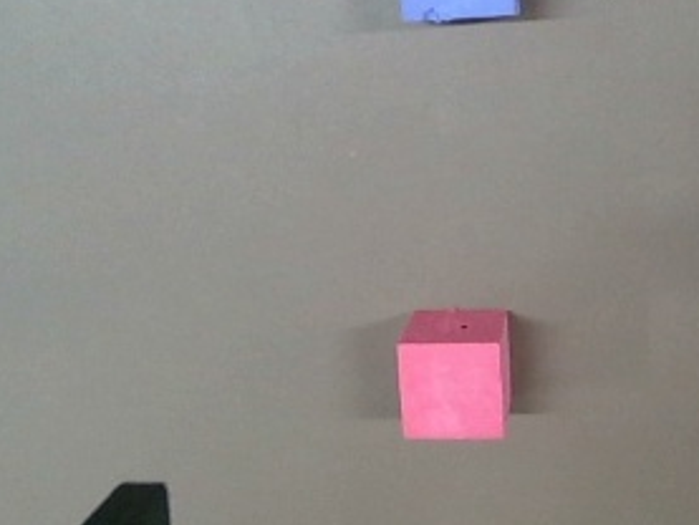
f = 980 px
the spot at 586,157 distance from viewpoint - 57.9 centimeters
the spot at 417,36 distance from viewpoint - 58.3 centimeters
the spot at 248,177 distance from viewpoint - 63.0 centimeters
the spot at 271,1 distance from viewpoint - 59.7 centimeters
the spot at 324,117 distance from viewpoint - 60.9 centimeters
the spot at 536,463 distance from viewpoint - 63.7 centimeters
